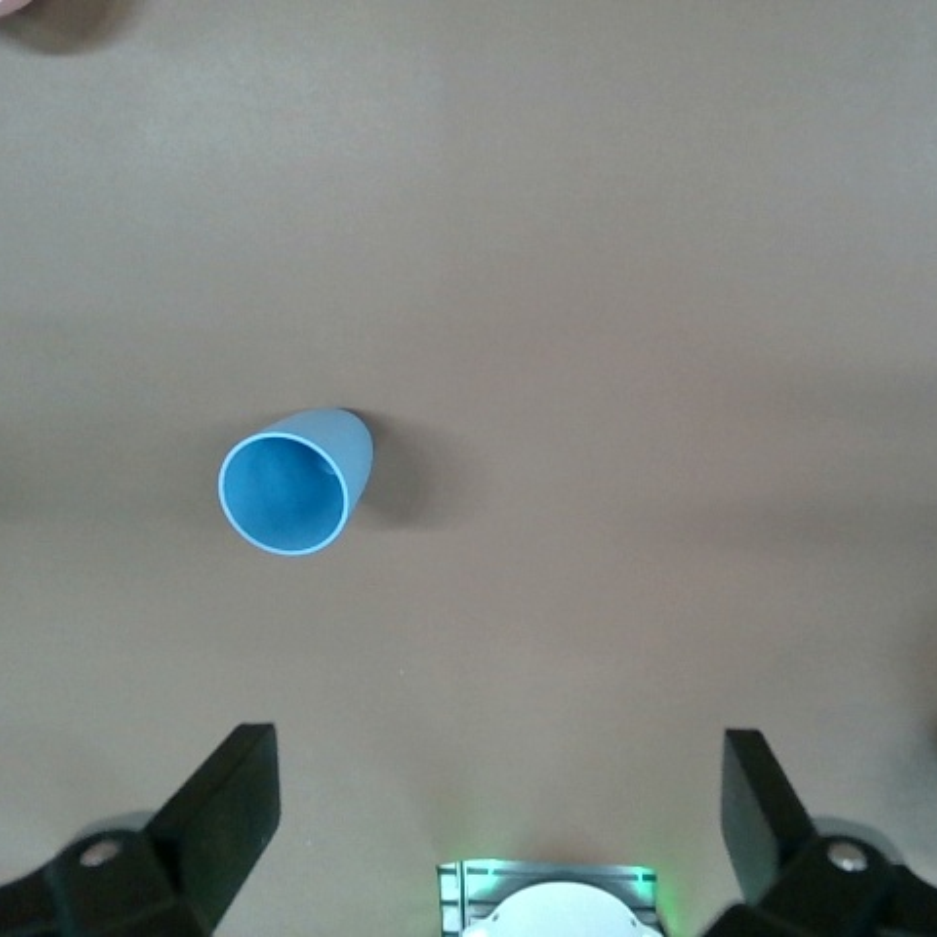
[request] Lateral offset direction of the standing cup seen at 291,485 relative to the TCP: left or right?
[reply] Left
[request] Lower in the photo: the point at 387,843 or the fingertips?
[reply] The point at 387,843
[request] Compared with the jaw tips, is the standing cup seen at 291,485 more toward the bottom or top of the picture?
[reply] Top
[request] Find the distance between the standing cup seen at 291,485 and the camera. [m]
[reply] 0.512 m
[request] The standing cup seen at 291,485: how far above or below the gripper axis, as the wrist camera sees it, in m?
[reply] Up 0.010 m
